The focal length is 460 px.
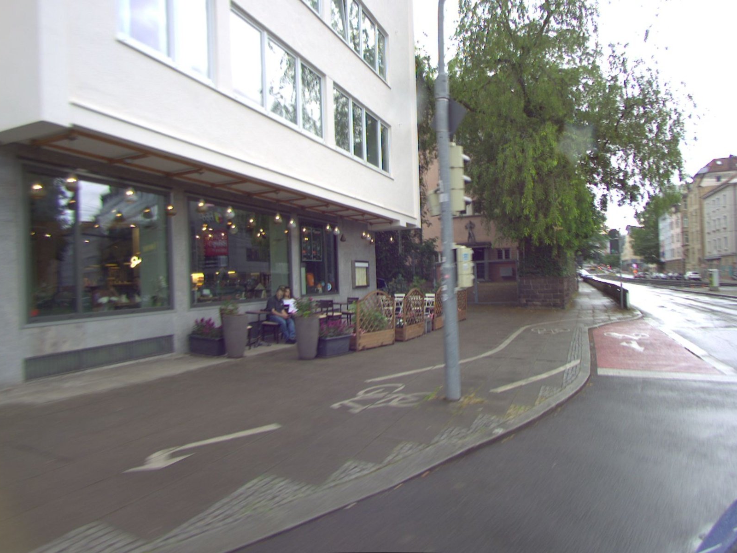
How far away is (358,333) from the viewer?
9.38 metres

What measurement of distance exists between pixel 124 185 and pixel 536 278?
54.1 feet

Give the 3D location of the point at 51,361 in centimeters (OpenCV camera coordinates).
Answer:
(-453, 117, 674)

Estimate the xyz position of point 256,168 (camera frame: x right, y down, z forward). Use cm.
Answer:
(-218, -202, 898)

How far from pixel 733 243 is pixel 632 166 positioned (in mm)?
67003

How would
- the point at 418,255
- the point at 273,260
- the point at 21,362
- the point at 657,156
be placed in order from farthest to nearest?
the point at 418,255, the point at 657,156, the point at 273,260, the point at 21,362

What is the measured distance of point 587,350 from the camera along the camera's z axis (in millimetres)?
8760

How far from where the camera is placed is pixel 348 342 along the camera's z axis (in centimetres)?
908

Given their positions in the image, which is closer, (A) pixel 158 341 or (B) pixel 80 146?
(B) pixel 80 146

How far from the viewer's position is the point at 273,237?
12.5 m

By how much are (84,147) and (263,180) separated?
10.6 feet

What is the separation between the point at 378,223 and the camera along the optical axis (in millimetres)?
16550

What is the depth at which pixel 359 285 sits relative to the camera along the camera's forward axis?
15657 mm

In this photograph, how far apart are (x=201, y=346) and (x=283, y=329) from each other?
6.60 ft

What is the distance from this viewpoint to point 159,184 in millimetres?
8458

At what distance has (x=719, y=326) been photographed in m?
12.3

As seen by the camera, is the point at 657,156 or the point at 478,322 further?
the point at 657,156

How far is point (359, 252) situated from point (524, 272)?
8.19 m

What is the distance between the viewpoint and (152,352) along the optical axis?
27.1ft

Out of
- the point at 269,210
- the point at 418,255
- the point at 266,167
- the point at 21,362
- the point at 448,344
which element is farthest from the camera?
the point at 418,255

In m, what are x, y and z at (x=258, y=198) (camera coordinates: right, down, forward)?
(-2.63, -1.80, 11.04)

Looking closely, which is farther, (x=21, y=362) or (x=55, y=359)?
(x=55, y=359)

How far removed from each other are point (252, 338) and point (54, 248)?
1412 cm
